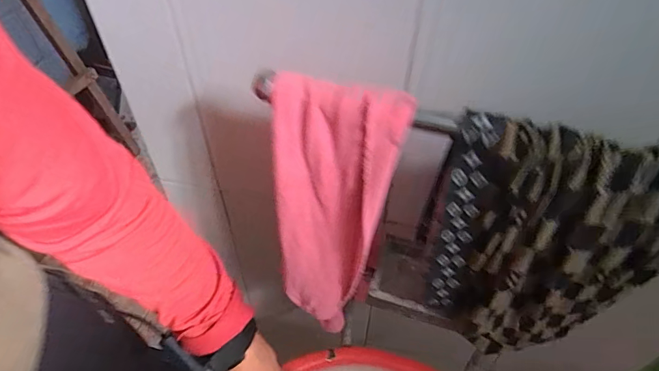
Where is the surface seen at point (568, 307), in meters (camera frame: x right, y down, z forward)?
(0.221, 0.113, 0.377)

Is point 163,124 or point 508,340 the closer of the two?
point 508,340

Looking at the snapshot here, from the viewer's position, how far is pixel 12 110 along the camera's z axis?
227 mm

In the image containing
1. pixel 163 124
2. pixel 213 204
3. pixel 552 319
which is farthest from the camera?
pixel 213 204

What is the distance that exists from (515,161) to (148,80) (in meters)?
0.436

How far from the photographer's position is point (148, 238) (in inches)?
12.95

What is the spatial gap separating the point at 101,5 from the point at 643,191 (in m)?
0.531

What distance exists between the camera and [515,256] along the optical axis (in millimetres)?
333

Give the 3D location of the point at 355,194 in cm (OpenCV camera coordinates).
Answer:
(2.3, 0.9, 37.0)

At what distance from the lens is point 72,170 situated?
270 mm

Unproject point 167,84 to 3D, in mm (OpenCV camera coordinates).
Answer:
(-203, -126, 510)

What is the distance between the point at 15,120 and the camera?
0.229 m

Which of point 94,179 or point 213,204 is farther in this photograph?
point 213,204

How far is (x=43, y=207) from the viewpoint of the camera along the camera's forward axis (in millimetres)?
263

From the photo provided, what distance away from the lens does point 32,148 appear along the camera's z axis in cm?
24.2

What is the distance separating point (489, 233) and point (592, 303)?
0.122m

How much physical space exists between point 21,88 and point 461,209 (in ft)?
1.021

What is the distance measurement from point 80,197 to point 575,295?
1.335 feet

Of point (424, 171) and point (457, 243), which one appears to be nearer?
point (457, 243)

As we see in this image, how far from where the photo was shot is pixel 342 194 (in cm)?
37.7

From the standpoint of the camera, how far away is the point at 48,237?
0.288 metres

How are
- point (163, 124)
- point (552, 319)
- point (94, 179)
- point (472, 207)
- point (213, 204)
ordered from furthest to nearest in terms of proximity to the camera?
1. point (213, 204)
2. point (163, 124)
3. point (552, 319)
4. point (472, 207)
5. point (94, 179)

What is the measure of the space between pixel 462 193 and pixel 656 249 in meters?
0.144
